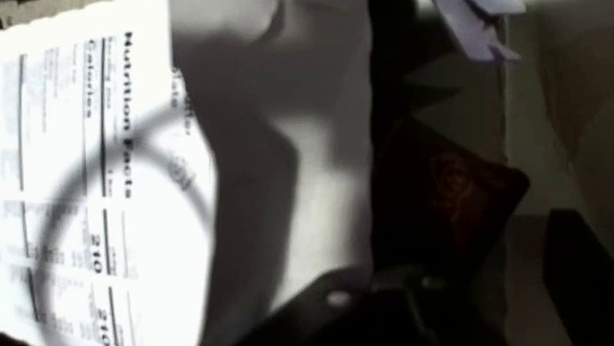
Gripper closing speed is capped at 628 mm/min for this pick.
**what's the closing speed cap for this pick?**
628 mm/min

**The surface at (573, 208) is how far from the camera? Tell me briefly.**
Somewhere near 16.9 cm.

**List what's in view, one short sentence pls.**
A white package with printed text, a dark reddish-brown item, a pale purplish scrap at the top, and black gripper parts at the bottom.

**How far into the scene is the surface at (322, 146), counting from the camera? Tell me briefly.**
Maybe 15.2 cm.

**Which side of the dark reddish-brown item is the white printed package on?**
to its left

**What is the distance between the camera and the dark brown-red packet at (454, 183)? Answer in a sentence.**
It's about 16.4 cm away.

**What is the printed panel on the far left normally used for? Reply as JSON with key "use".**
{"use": "showing nutrition information for a food product"}

